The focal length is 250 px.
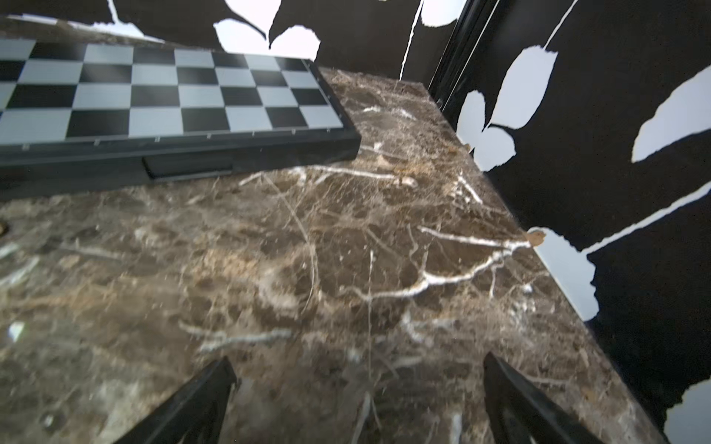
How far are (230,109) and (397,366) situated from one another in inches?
8.76

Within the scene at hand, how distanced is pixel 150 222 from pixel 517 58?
444 millimetres

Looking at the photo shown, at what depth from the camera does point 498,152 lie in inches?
14.22

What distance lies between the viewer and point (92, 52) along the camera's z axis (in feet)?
0.69

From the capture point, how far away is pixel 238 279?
0.527 feet

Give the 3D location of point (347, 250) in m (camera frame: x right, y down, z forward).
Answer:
(-0.004, 0.016, 0.193)

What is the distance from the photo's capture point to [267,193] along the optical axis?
0.21 m

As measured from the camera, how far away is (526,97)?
12.53 inches

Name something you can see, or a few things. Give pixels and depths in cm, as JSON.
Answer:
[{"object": "worktop", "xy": [346, 250], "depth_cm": 19.3}]

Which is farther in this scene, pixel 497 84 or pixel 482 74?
pixel 482 74

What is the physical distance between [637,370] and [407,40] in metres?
0.47

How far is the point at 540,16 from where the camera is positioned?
302mm

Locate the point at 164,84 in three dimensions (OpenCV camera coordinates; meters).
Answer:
(-0.155, -0.111, 0.206)

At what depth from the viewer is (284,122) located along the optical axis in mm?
216

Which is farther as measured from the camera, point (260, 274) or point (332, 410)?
point (260, 274)

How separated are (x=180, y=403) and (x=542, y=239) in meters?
0.32

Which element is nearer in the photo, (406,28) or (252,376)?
(252,376)

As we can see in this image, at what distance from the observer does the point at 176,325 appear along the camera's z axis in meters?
0.14
